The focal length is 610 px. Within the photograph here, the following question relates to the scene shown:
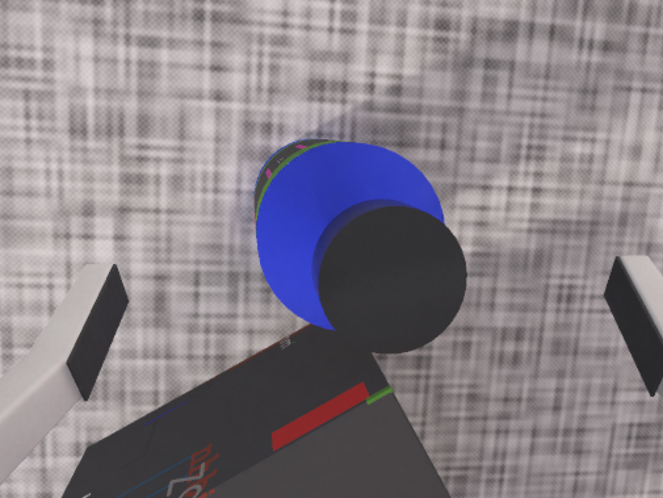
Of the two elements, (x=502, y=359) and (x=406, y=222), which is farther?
(x=502, y=359)

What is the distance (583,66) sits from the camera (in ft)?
0.91

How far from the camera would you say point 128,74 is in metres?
0.25

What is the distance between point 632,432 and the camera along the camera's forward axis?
1.044 ft

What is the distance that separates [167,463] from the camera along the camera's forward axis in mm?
222

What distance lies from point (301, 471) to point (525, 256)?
15.8 cm

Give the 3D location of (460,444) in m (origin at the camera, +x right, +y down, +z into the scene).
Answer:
(0.065, 0.098, 0.306)

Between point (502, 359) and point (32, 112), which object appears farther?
point (502, 359)

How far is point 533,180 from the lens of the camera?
285 millimetres

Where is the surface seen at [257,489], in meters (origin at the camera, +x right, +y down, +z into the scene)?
(-0.023, 0.075, 0.190)

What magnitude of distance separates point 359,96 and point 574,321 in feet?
0.51

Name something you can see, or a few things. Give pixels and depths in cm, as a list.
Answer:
- bottle (365,252): 11.8 cm
- box (265,471): 18.9 cm

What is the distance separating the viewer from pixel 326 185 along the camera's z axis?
0.14 metres

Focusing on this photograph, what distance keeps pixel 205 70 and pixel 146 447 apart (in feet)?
0.51

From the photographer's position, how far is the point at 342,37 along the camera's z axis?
26.1cm

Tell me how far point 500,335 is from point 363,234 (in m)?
0.20

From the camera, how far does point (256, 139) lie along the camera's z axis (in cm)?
26.5
